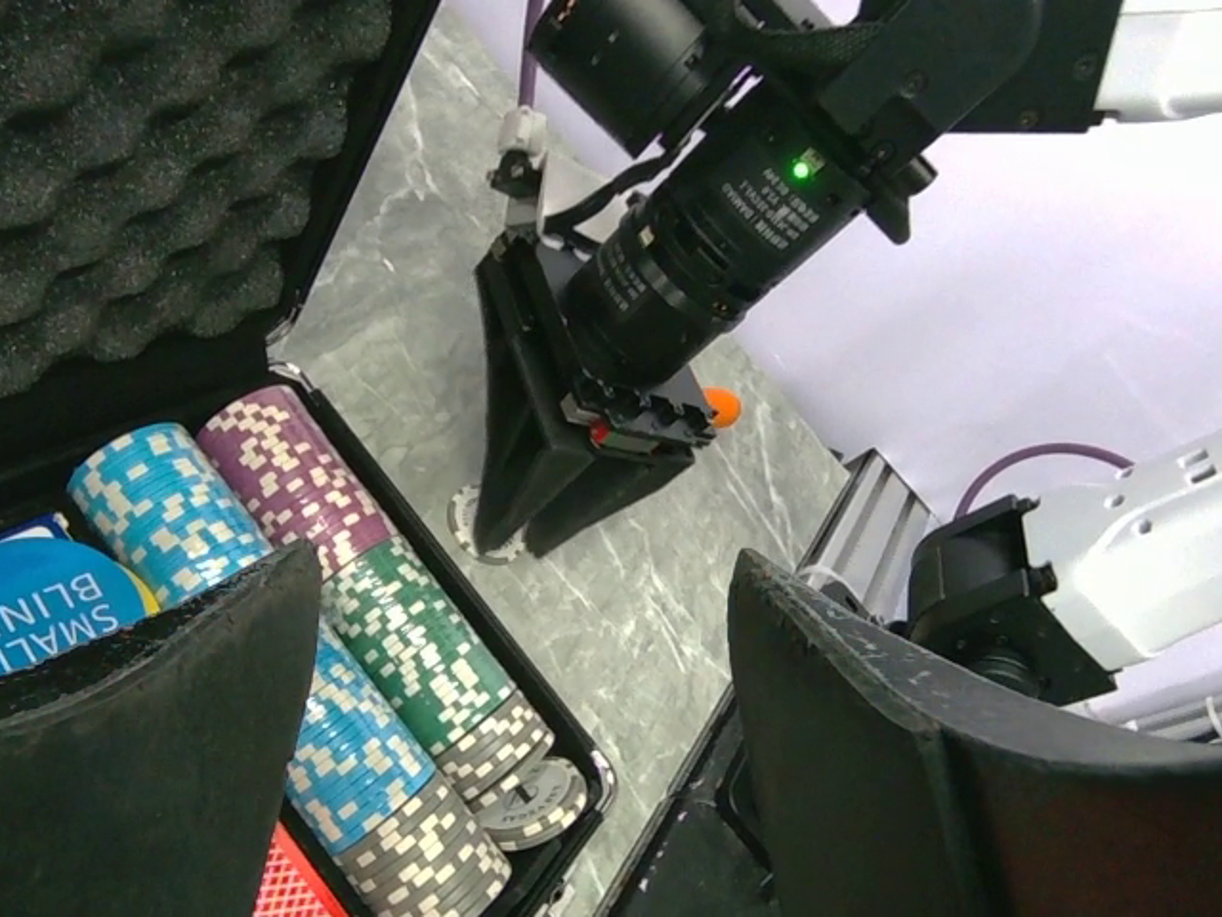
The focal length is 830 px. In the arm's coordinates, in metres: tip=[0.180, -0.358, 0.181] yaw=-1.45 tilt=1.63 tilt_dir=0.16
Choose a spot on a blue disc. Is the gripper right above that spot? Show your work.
Blue disc: pixel (39, 593)
Where the gripper would land: (217, 825)
Offset right in the image: about -0.071 m
Offset up in the image: about 0.032 m
Image right, in the arm's axes = (cos(yaw), sin(yaw)) = (cos(-1.45), sin(-1.45)) = (0.121, -0.993)
Image up, in the arm's axes = (-sin(yaw), cos(yaw)) = (0.993, 0.121)
Move = offset right * image right + offset up * image up = -0.071 * (0.121, -0.993) + 0.032 * (0.993, 0.121) = (0.023, 0.074) m
Target = tip + move = (0.180, -0.358) + (0.023, 0.074) = (0.203, -0.284) m
Distance to move = sqrt(0.023^2 + 0.074^2) = 0.077 m
Lined up (within 0.02 m)? 0.077 >= 0.02, so no
